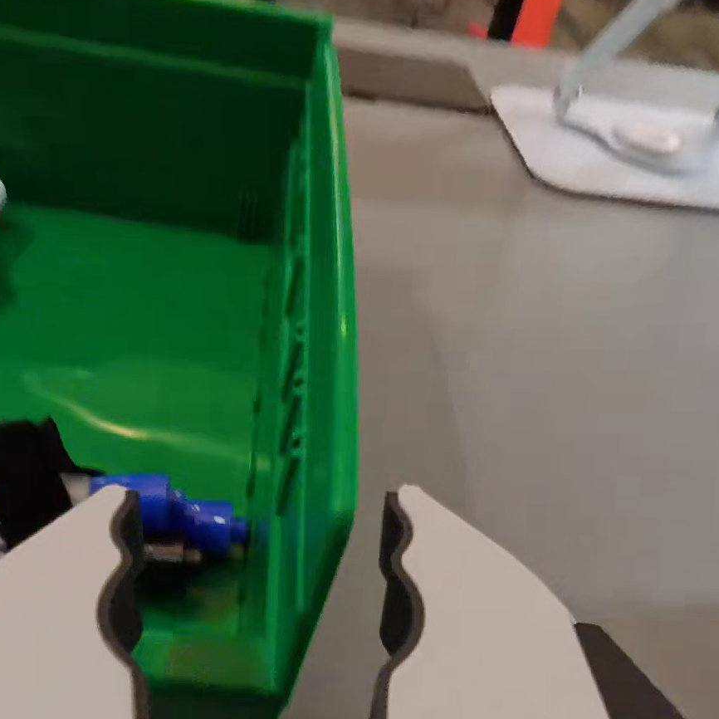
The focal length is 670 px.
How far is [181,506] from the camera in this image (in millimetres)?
196

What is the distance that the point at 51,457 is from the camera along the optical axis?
0.570 feet

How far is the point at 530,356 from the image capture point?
1.179 ft

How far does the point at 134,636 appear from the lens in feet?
0.309

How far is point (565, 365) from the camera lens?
360 millimetres
